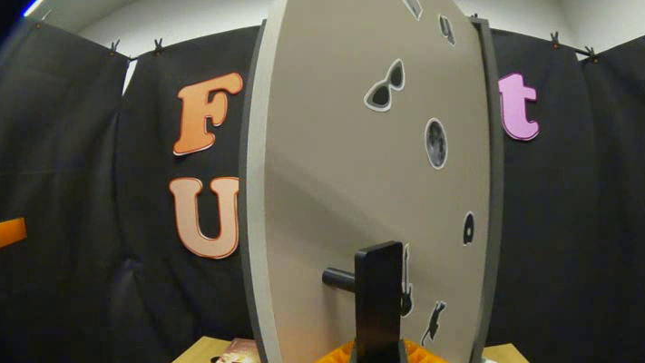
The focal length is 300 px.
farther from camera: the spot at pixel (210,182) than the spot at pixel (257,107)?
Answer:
Yes.
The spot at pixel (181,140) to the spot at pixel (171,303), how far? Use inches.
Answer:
28.9 inches.
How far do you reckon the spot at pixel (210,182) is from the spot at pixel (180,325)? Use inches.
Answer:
27.3 inches.
